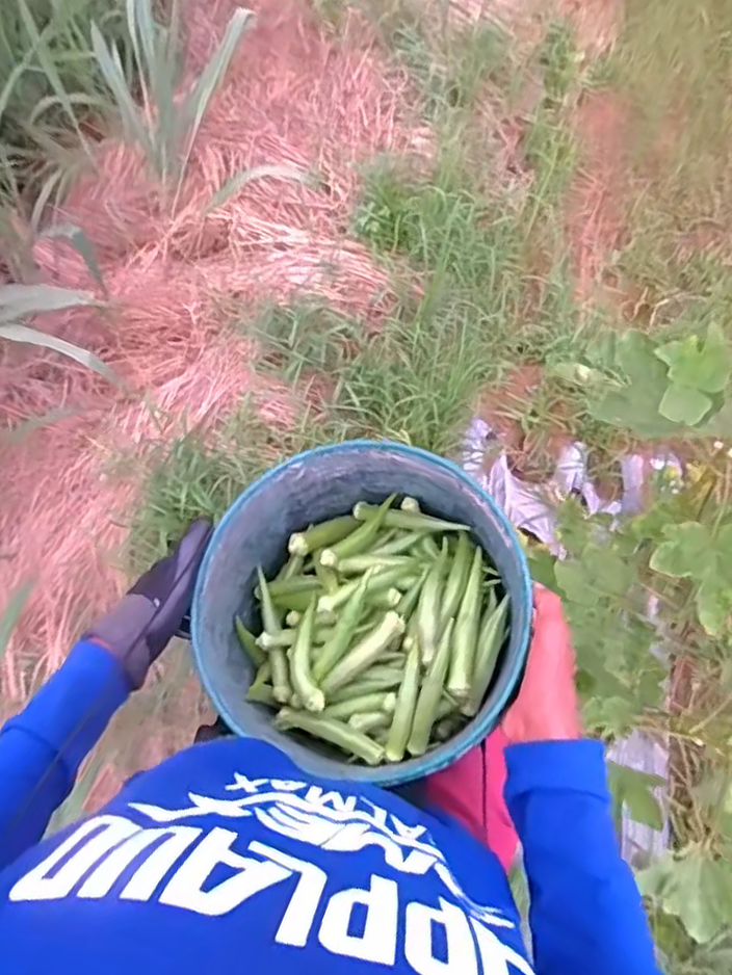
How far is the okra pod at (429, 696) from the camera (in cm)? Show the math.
Edge pixels: (449, 620), (415, 756)
Real size ≈ 12.7 cm
Size in the image = √((449 − 415)² + (756 − 620)²) = 140 px
Focal length ≈ 650 px
Depth = focal length × real size ÷ size in the image = 650 × 12.7 ÷ 140 = 59.0 cm
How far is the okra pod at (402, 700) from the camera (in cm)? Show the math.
Edge pixels: (418, 645), (390, 762)
Real size ≈ 10.9 cm
Size in the image = √((418 − 390)² + (762 − 645)²) = 120 px
Depth = focal length × real size ÷ size in the image = 650 × 10.9 ÷ 120 = 59.0 cm
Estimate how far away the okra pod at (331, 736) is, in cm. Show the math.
Edge pixels: (280, 712), (384, 755)
Real size ≈ 10.5 cm
Size in the image = √((384 − 280)² + (755 − 712)²) = 113 px
Depth = focal length × real size ÷ size in the image = 650 × 10.5 ÷ 113 = 60.4 cm
